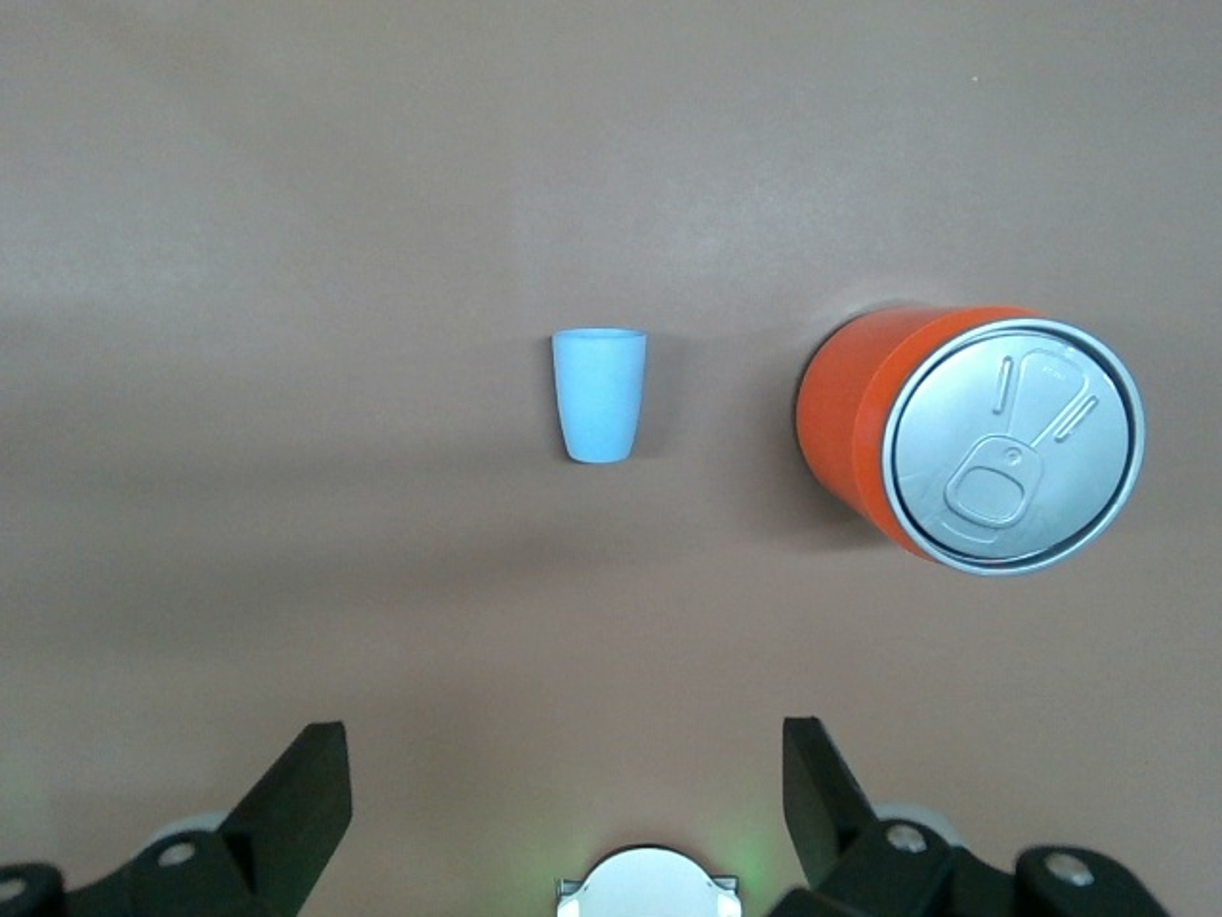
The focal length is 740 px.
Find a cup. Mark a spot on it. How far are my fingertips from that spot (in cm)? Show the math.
Where the fingertips would meet: pixel (567, 730), depth: about 16.4 cm
Cup: pixel (600, 362), depth: about 58.6 cm
Ahead = object depth - fingertip depth = 58.6 - 16.4 = 42.2 cm
Right of the fingertips: about -0.1 cm
Down from the fingertips: about -13.8 cm
Total distance = sqrt(ahead^2 + right^2 + down^2) = sqrt(42.2^2 + (-0.1)^2 + (-13.8)^2) = 44.4 cm
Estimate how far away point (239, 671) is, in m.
0.726
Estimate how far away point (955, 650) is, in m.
0.703
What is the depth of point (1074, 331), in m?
0.445
